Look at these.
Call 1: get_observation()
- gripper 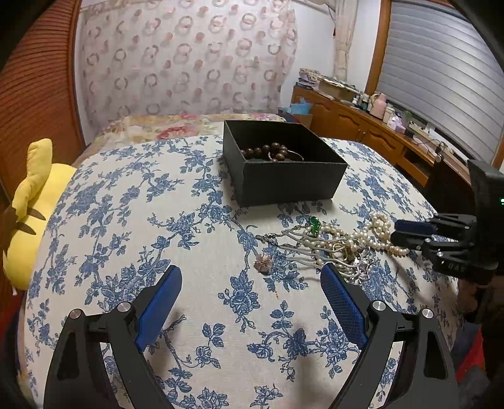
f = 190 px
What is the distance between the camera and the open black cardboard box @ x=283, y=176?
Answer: 0.19 m
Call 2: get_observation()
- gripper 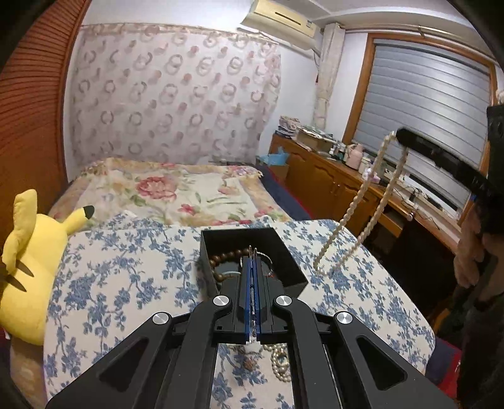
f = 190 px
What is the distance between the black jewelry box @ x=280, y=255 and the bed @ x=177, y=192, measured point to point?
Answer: 0.87 m
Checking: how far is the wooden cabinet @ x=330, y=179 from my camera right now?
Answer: 1.56 m
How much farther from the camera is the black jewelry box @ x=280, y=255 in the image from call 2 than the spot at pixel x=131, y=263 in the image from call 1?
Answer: 0.17 m
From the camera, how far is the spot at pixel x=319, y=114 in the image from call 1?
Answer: 1.69 m
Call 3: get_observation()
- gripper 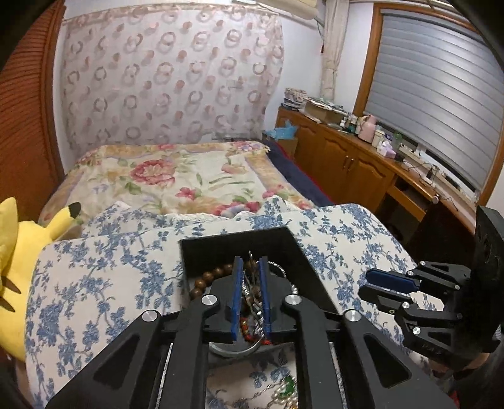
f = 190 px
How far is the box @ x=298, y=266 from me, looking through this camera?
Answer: 0.21 m
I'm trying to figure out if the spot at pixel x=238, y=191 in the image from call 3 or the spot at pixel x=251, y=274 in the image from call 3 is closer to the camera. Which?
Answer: The spot at pixel x=251, y=274 in the image from call 3
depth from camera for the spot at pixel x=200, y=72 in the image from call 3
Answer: 1.45 m
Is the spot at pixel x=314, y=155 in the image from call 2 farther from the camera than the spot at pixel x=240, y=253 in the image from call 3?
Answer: Yes
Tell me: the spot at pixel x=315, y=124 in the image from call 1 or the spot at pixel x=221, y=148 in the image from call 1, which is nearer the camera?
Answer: The spot at pixel x=221, y=148 in the image from call 1
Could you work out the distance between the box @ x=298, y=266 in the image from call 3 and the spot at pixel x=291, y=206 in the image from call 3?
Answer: 0.61 m
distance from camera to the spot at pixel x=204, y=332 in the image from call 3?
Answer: 0.06 m
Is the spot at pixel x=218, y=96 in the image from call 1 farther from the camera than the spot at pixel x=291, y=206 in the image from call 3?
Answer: Yes
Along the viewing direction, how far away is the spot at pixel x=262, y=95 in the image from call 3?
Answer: 1.81 m
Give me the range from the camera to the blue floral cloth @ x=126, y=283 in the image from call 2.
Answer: 0.23 m
